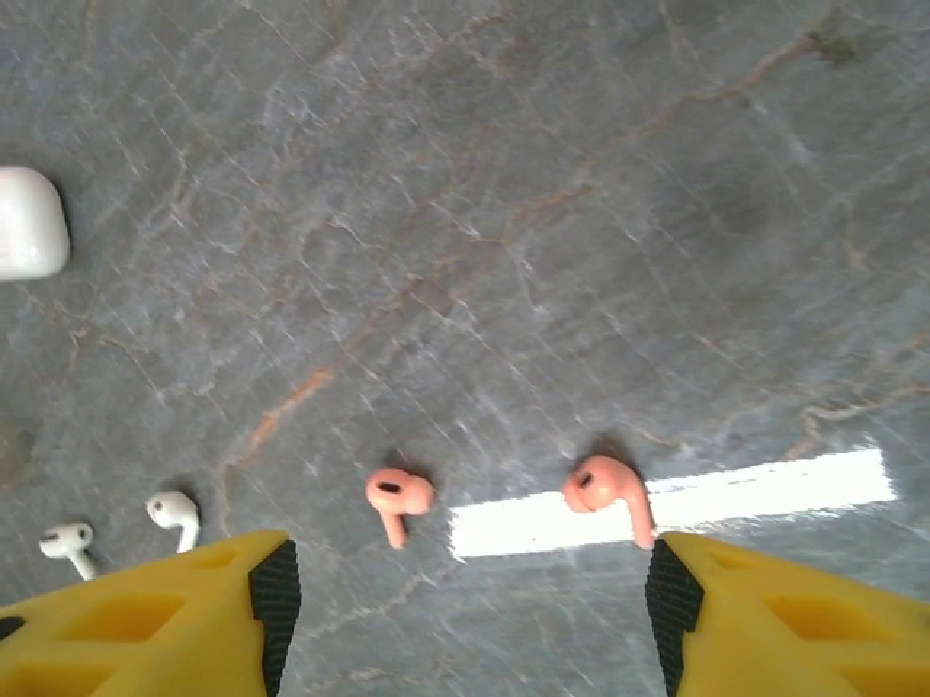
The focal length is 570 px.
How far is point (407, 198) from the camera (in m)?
0.181
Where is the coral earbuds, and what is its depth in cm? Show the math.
Location: (395, 498)
Opposite edges: (366, 483), (413, 515)
Span in the image = √((413 - 366)² + (515 - 483)²) = 57 px
True span ≈ 1.9 cm
Depth = focal length · true span / span in the image = 570 · 1.9 / 57 = 19.0 cm
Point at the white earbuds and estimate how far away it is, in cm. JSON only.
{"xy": [66, 542], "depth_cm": 27.1}
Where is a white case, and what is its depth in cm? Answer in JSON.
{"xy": [26, 221], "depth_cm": 22.3}
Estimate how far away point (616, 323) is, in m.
0.165
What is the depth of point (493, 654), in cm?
20.7
